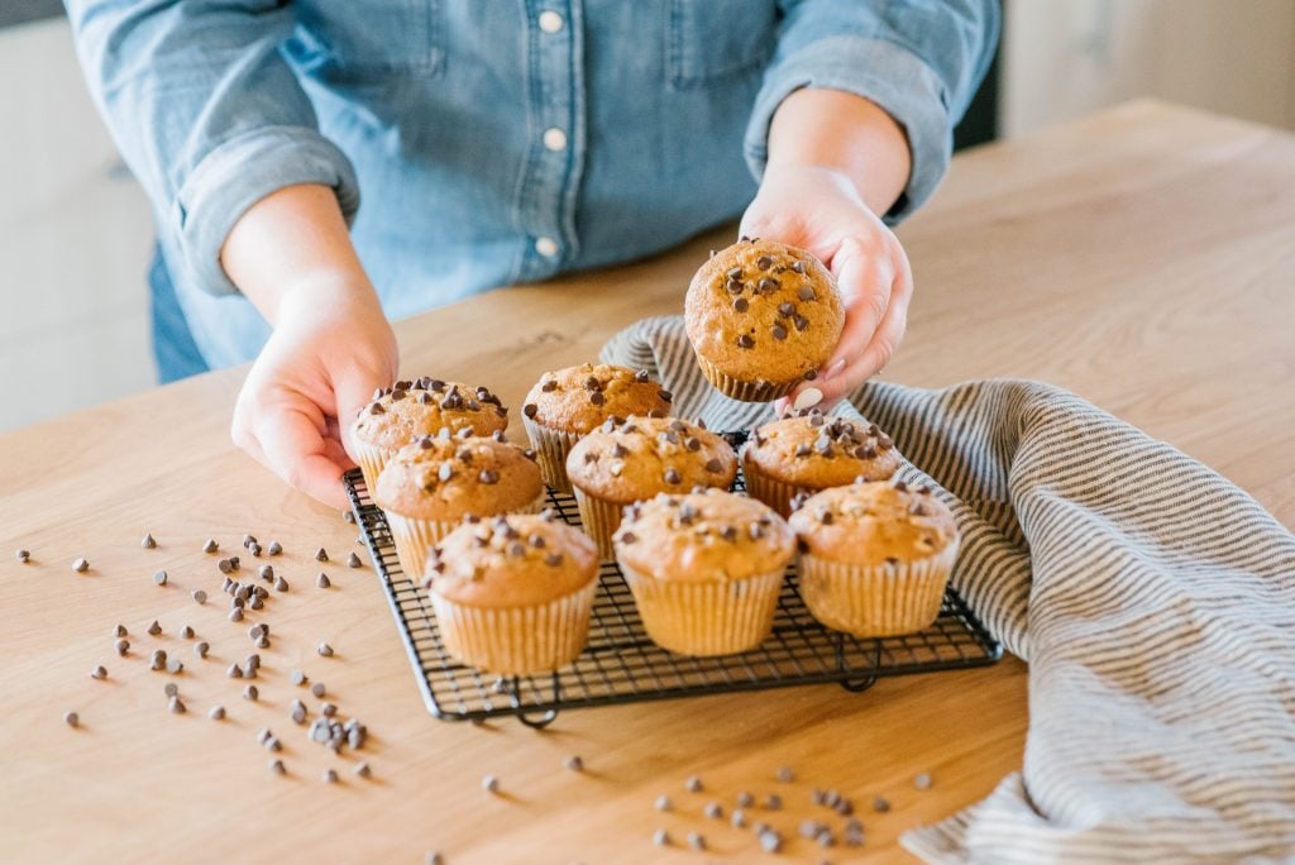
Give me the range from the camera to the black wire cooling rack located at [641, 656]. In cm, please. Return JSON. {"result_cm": 94.0}
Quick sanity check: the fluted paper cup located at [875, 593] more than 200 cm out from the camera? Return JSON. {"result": false}
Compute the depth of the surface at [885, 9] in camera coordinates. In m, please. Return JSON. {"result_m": 1.295}
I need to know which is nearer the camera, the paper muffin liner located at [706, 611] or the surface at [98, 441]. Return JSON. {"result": "paper muffin liner located at [706, 611]"}
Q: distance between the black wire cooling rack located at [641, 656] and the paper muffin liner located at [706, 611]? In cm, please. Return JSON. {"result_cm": 5.4}
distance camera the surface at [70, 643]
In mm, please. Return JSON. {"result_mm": 983}
